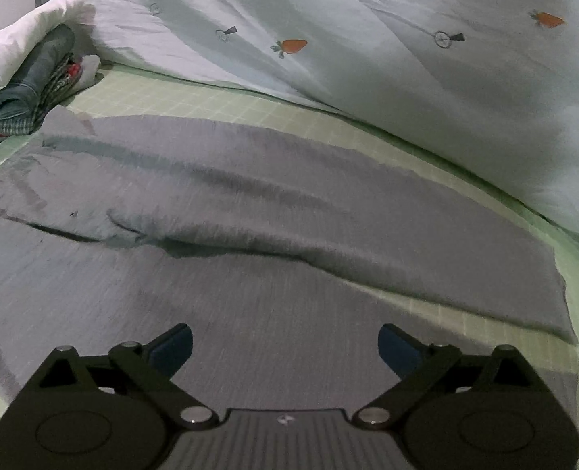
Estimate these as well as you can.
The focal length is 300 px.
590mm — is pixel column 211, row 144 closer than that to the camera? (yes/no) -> Yes
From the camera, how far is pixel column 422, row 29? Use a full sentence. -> From the viewpoint of this photo, pixel column 422, row 29 is 36.1cm away.
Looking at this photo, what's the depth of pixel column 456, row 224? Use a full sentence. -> Pixel column 456, row 224 appears at a camera distance of 40.8cm.
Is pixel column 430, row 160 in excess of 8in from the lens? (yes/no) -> Yes
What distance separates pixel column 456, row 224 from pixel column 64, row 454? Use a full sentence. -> The distance separating pixel column 456, row 224 and pixel column 64, row 454 is roughly 48.0cm.
